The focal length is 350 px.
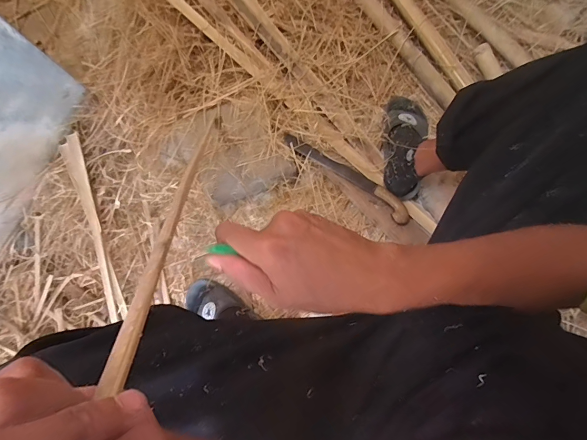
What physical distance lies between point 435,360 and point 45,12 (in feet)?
4.241

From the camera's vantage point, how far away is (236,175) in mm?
786

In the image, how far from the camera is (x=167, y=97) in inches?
33.02

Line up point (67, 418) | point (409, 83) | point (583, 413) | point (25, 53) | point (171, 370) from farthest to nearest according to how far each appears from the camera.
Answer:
1. point (409, 83)
2. point (25, 53)
3. point (171, 370)
4. point (583, 413)
5. point (67, 418)

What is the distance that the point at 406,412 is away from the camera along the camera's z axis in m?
0.347

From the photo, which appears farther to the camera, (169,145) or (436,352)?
(169,145)

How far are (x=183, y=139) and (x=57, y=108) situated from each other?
0.290 meters

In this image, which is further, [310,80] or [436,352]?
[310,80]

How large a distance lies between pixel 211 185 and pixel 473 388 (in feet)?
2.056

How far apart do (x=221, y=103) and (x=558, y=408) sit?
0.814m

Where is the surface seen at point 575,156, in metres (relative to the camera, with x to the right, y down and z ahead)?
(0.299, -0.067, 0.350)

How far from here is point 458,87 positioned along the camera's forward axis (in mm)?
811

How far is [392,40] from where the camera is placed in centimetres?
84.3

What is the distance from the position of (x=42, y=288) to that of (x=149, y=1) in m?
0.718

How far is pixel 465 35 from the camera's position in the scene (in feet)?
2.776

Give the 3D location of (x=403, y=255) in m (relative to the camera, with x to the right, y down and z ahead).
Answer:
(0.082, 0.026, 0.257)

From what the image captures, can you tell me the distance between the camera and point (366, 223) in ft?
2.596

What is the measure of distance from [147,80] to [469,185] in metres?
0.769

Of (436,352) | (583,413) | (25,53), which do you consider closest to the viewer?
(583,413)

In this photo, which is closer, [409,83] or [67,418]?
[67,418]

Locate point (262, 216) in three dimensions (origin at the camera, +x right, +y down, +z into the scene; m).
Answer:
(-0.066, -0.008, 0.807)

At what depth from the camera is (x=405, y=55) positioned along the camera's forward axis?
33.02 inches

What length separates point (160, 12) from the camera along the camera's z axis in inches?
35.12
